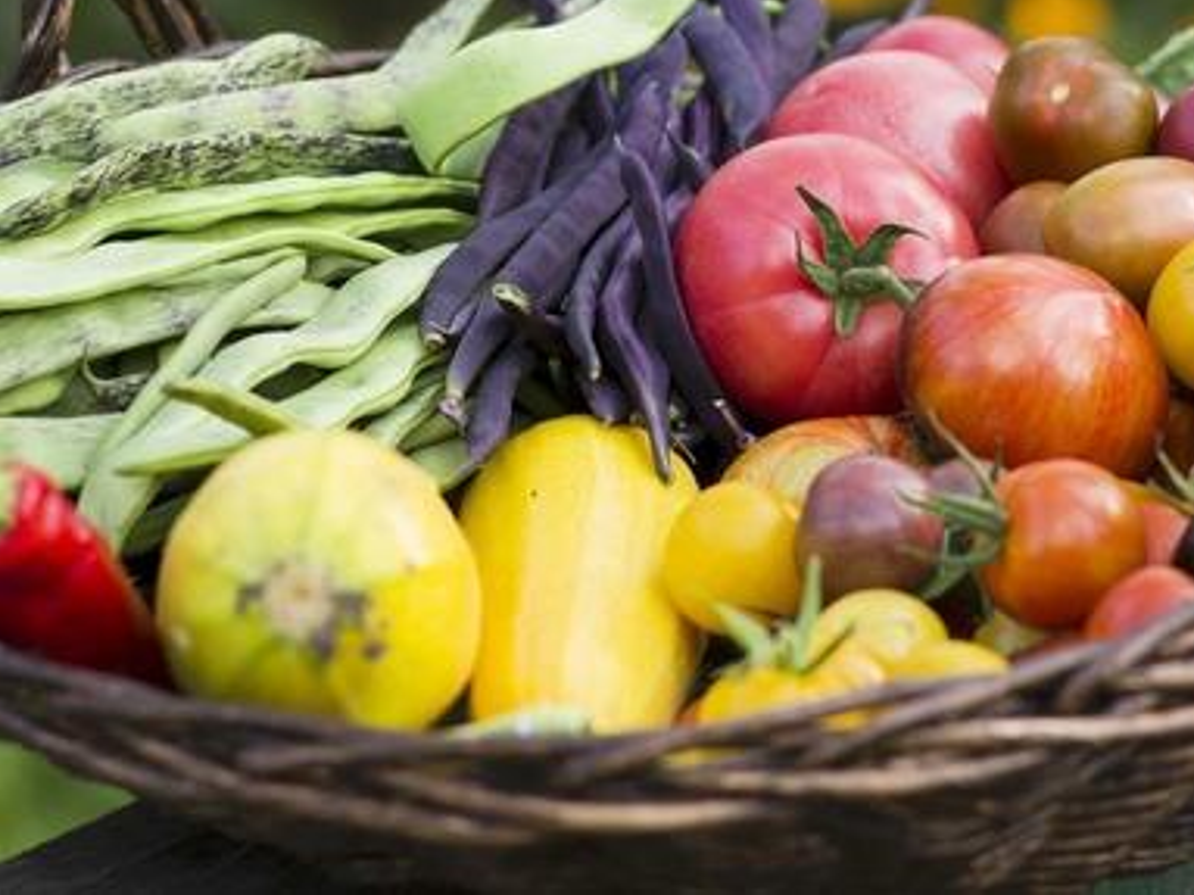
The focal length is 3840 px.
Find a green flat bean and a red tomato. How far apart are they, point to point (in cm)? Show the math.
Green flat bean: pixel (95, 260), depth ≈ 99.2 cm
Red tomato: pixel (774, 291), depth ≈ 101.1 cm
Offset in the image plane ≈ 17.6 cm
Depth offset = 101.1 - 99.2 = 1.9 cm
Straight-line distance = √(offset in the image plane² + depth offset²) = √(17.6² + 1.9²) = 17.7 cm
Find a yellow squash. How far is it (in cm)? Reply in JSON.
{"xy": [578, 578], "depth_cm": 94.0}
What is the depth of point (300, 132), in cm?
105.6
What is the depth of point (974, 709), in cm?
81.8
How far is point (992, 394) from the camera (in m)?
0.95
